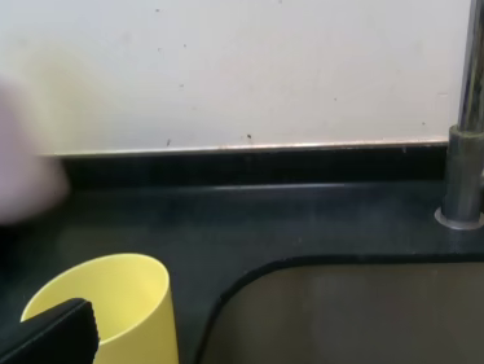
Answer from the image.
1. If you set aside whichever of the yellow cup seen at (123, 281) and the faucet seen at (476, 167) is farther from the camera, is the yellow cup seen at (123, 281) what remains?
yes
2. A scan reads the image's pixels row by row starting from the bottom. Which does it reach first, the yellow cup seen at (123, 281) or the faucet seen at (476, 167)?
the yellow cup
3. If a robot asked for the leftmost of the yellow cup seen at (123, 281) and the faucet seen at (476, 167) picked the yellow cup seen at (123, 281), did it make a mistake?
no
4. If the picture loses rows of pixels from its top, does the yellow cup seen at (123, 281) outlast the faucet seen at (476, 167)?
yes
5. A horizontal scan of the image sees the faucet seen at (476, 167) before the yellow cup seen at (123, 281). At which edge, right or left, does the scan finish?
left
